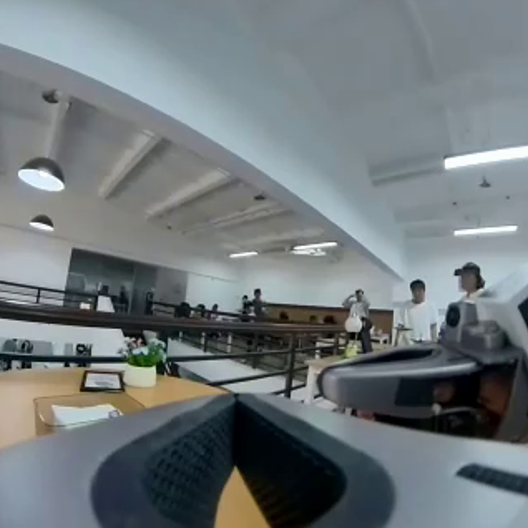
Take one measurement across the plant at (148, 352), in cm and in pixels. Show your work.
Physical size ≈ 16.0 cm
Endpoints: (122, 352), (165, 352)
Size in pixels = 165 - 122 = 43 px
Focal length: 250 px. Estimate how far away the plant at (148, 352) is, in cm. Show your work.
Depth = focal length * physical size / size in pixels = 250 * 16.0 / 43 = 93.0 cm
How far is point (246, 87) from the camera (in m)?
1.780
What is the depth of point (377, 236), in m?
3.629
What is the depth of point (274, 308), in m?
6.219
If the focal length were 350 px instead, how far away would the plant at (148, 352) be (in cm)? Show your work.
Depth = focal length * physical size / size in pixels = 350 * 16.0 / 43 = 130.2 cm
